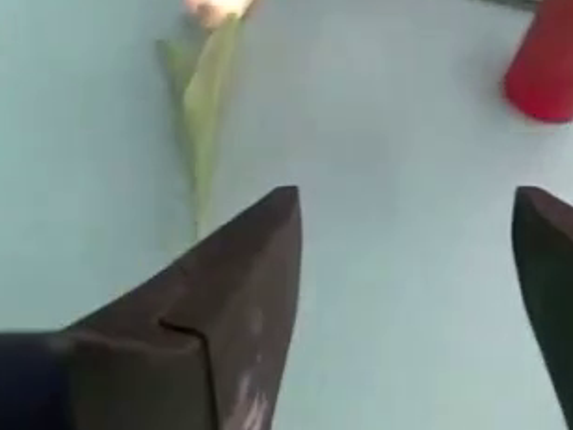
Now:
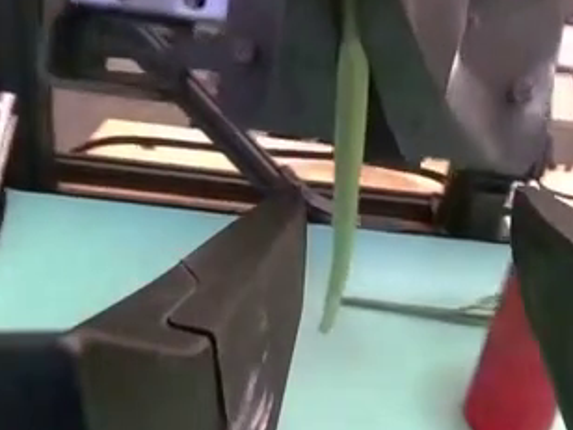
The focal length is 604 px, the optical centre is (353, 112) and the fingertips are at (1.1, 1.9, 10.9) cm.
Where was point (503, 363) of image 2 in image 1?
[549, 38]
